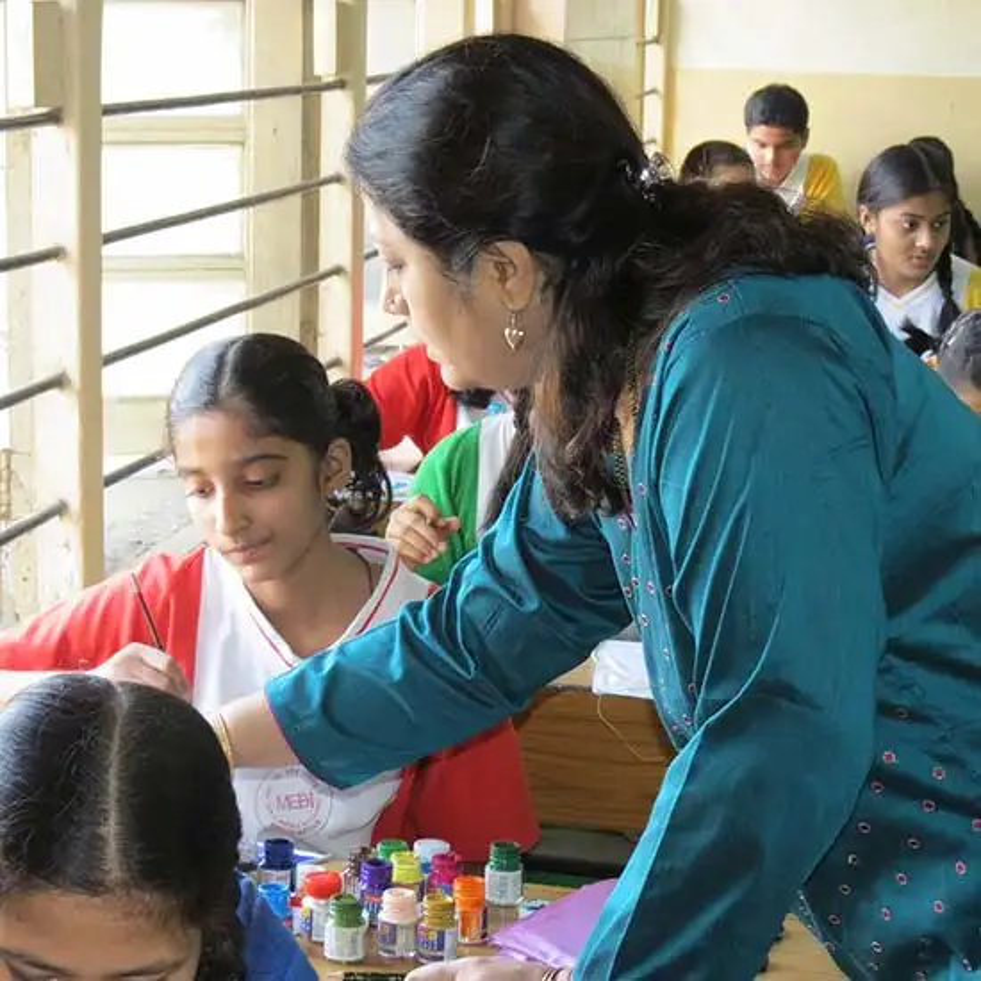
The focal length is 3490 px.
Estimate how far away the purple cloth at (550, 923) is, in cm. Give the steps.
Opposite edges: (493, 944), (616, 880)
True size ≈ 11.5 cm
Size in pixels = √((616 - 493)² + (944 - 880)²) = 139 px
Depth = focal length × true size / size in pixels = 3490 × 11.5 / 139 = 288.7 cm
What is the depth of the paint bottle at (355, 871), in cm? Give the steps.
Opposite edges: (362, 847), (348, 893)
True size ≈ 4.1 cm
Size in pixels = √((362 - 348)² + (893 - 847)²) = 48 px
Depth = focal length × true size / size in pixels = 3490 × 4.1 / 48 = 298.1 cm
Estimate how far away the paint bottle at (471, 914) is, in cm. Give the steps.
Opposite edges: (468, 874), (471, 946)
True size ≈ 6.0 cm
Size in pixels = √((471 - 468)² + (946 - 874)²) = 72 px
Depth = focal length × true size / size in pixels = 3490 × 6.0 / 72 = 290.8 cm
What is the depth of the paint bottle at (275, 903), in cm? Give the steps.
Opposite edges: (260, 883), (290, 924)
True size ≈ 4.3 cm
Size in pixels = √((290 - 260)² + (924 - 883)²) = 51 px
Depth = focal length × true size / size in pixels = 3490 × 4.3 / 51 = 294.3 cm
